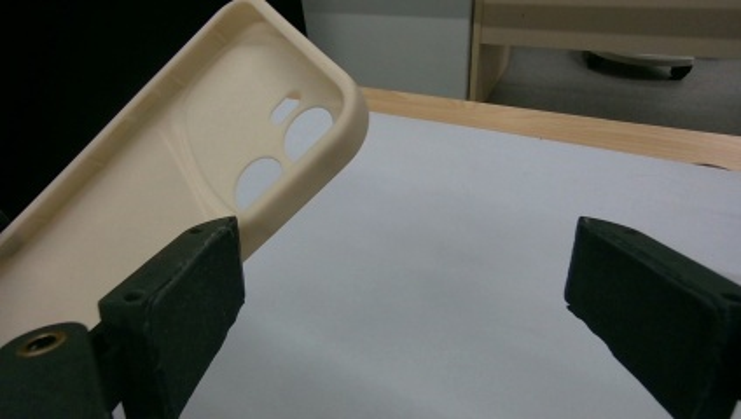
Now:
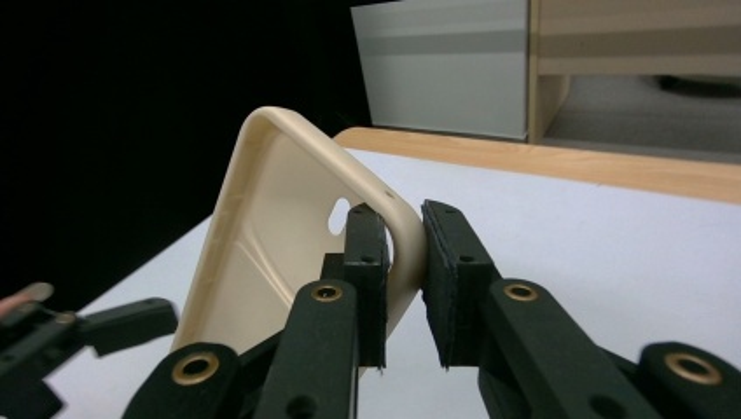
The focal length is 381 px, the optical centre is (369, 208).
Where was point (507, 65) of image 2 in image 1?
[452, 31]
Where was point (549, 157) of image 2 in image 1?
[494, 114]
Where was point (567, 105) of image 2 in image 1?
[505, 78]
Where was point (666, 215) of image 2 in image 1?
[599, 167]
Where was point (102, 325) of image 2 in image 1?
moved
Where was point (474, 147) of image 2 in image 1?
[421, 102]
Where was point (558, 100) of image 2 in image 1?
[497, 71]
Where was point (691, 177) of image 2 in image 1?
[619, 135]
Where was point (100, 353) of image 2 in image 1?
moved
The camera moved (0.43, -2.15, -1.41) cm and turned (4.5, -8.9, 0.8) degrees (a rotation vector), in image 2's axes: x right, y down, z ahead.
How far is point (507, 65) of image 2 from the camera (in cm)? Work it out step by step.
Match in image 1: (452, 31)
Lens distortion: small
With the camera's turn undone = (452, 31) rotated by (-4.5, 8.9, -0.8) degrees = (510, 57)
Disparity in y = 57 - 65 = -8 px, too small to triangulate
Depth: about 138.0 cm
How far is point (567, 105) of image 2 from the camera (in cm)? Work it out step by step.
Match in image 1: (505, 78)
Lens distortion: small
With the camera's turn undone = (505, 78) rotated by (-4.5, 8.9, -0.8) degrees = (570, 100)
Disparity in y = 100 - 105 = -5 px, too small to triangulate
Depth: about 181.3 cm
